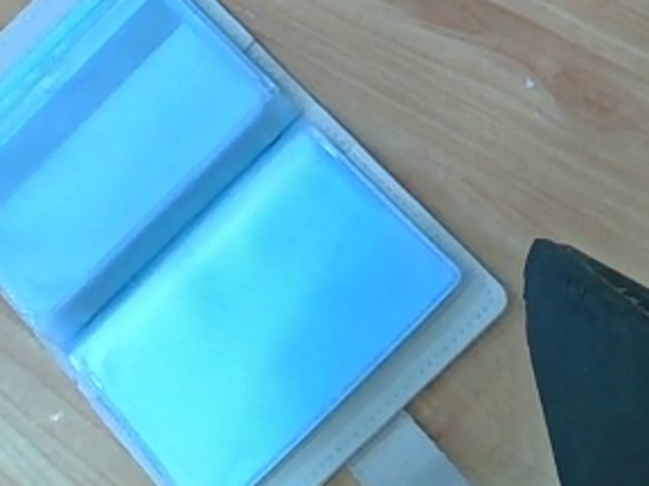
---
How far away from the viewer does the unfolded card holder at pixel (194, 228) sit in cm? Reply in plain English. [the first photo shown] The photo places the unfolded card holder at pixel (194, 228) at a depth of 26.7cm.
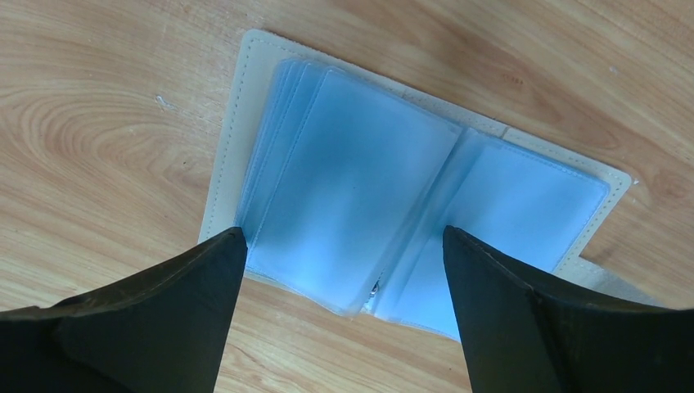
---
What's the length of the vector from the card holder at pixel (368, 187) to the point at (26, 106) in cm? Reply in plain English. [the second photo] The distance separating the card holder at pixel (368, 187) and the point at (26, 106) is roughly 13.5cm.
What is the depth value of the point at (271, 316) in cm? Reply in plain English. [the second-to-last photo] From the lens, the point at (271, 316) is about 26.2cm away.
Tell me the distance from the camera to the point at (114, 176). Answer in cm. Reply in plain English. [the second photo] The point at (114, 176) is at a depth of 14.5cm.
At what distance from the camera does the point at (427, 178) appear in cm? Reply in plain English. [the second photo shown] The depth of the point at (427, 178) is 13.6cm.
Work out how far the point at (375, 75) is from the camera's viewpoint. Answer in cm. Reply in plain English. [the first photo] The point at (375, 75) appears at a camera distance of 27.2cm.
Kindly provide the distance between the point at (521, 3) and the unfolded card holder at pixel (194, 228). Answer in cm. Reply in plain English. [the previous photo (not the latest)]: The point at (521, 3) and the unfolded card holder at pixel (194, 228) are 11.0cm apart.
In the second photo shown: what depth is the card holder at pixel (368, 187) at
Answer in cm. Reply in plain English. The card holder at pixel (368, 187) sits 13.7cm from the camera.
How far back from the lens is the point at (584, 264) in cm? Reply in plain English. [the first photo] The distance between the lens and the point at (584, 264) is 13.4cm.
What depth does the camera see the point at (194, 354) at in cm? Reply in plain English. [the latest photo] Along the camera's viewing axis, the point at (194, 354) is 10.1cm out.
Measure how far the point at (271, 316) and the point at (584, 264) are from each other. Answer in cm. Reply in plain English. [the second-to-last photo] The vector from the point at (271, 316) to the point at (584, 264) has a length of 13.8cm.
